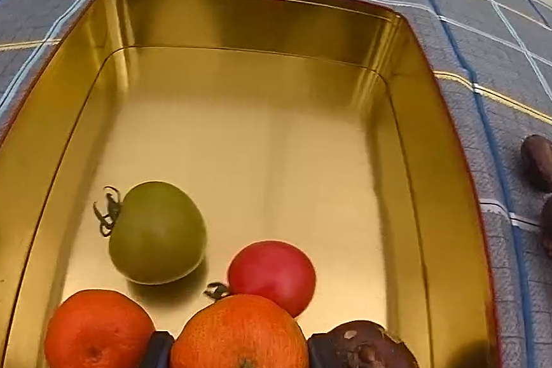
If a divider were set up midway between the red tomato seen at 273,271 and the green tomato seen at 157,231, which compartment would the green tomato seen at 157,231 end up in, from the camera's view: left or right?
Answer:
left
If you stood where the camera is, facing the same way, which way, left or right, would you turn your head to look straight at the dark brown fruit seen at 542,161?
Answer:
right
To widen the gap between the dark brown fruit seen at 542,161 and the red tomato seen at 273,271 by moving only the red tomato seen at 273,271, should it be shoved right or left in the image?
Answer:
left
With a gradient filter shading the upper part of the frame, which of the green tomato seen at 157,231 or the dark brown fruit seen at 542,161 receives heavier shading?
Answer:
the dark brown fruit
